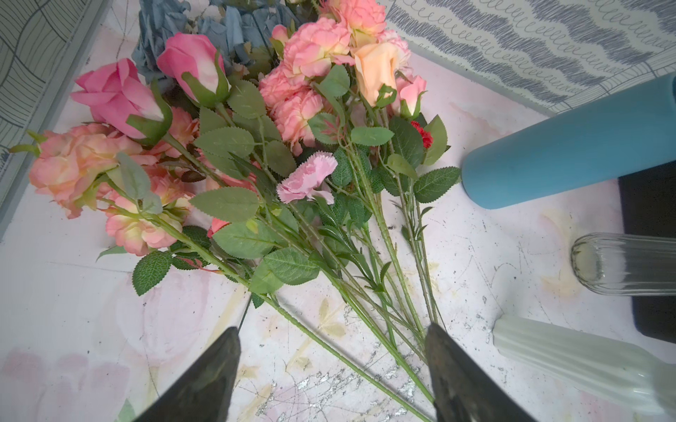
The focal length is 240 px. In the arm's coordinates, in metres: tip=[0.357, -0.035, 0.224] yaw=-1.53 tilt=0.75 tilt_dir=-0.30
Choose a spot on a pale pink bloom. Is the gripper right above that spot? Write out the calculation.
Pale pink bloom: at (116, 95)
Spot straight below the gripper: (282, 289)
Gap right in the picture: about -0.134 m
Gap up in the picture: about 0.138 m
Picture right, in the arm's axes = (cos(yaw), sin(yaw)) = (cos(-1.53), sin(-1.53)) = (0.041, -0.999)
Picture up, in the arm's axes = (-sin(yaw), cos(yaw)) = (0.999, 0.041)
Move = gap right * picture right + gap up * picture up = -0.134 * (0.041, -0.999) + 0.138 * (0.999, 0.041) = (0.132, 0.140) m
New position = tip + move = (0.357, -0.035) + (0.132, 0.140) = (0.489, 0.105) m
Length of the move = sqrt(0.132^2 + 0.140^2) = 0.192 m
Lined up (within 0.02 m)? 0.192 >= 0.02, so no
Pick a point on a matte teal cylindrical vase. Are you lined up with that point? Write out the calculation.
Matte teal cylindrical vase: at (613, 136)
Spot straight below the gripper: (282, 289)
Gap right in the picture: about 0.293 m
Gap up in the picture: about 0.137 m
Picture right, in the arm's axes = (cos(yaw), sin(yaw)) = (cos(-1.53), sin(-1.53)) = (0.041, -0.999)
Picture up, in the arm's axes = (-sin(yaw), cos(yaw)) = (0.999, 0.041)
Move = gap right * picture right + gap up * picture up = 0.293 * (0.041, -0.999) + 0.137 * (0.999, 0.041) = (0.149, -0.287) m
New position = tip + move = (0.357, -0.035) + (0.149, -0.287) = (0.506, -0.322) m
Length of the move = sqrt(0.149^2 + (-0.287)^2) = 0.323 m
Lined up (within 0.02 m)? 0.323 >= 0.02, so no
